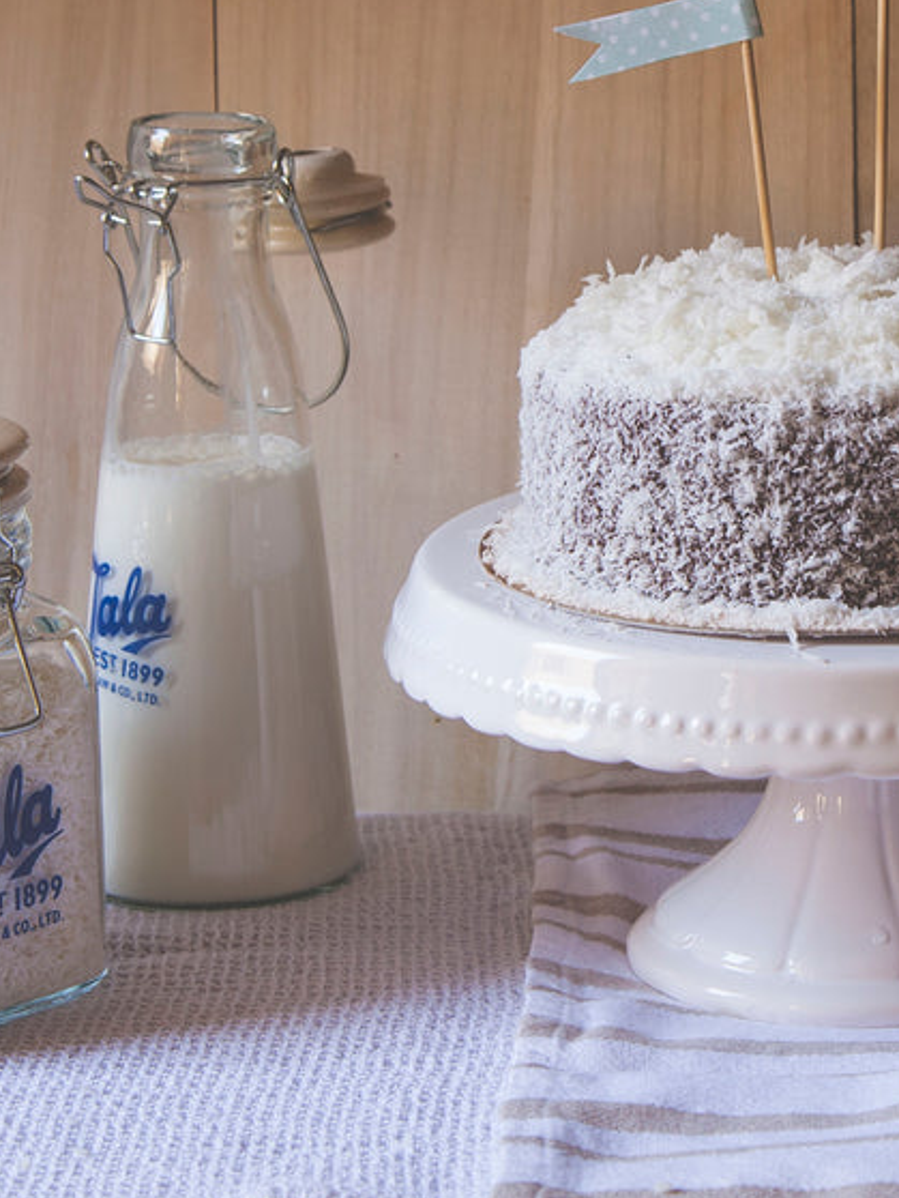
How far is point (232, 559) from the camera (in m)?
0.94
